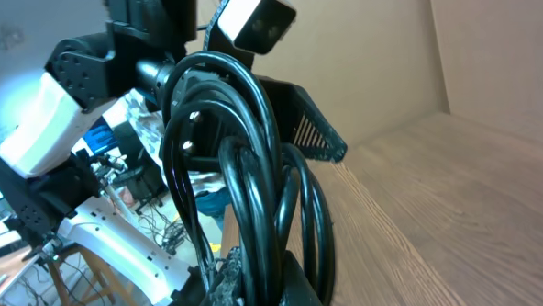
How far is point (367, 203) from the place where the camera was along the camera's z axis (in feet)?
2.39

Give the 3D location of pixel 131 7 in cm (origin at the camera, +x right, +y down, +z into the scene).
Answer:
(-11.2, -11.6, 23.7)

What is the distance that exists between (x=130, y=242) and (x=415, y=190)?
607mm

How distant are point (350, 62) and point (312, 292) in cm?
95.7

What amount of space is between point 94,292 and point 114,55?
232.9 centimetres

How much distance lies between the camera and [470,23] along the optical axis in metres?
0.73

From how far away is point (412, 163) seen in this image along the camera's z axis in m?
0.80

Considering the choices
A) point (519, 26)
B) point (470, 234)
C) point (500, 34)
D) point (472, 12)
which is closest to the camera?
point (470, 234)

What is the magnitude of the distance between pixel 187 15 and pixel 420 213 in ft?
1.94

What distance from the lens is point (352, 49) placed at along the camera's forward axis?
0.92m

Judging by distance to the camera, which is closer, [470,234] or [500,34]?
[470,234]

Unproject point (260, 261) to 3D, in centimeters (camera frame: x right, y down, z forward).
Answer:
(-0.3, 2.8, 7.7)

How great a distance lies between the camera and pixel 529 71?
0.62 metres

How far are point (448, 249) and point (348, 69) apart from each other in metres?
0.61

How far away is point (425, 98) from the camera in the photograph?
0.99 meters

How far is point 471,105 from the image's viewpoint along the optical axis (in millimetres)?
832

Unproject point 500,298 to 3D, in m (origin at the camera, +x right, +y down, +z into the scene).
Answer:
(0.326, 0.206, 0.419)

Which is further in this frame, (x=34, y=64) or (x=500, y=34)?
(x=34, y=64)

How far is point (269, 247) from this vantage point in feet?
0.26

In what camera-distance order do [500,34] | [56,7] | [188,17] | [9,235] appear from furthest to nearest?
[56,7] → [9,235] → [500,34] → [188,17]

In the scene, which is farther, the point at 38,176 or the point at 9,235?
the point at 9,235

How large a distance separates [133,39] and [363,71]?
81.8cm

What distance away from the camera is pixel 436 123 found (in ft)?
3.09
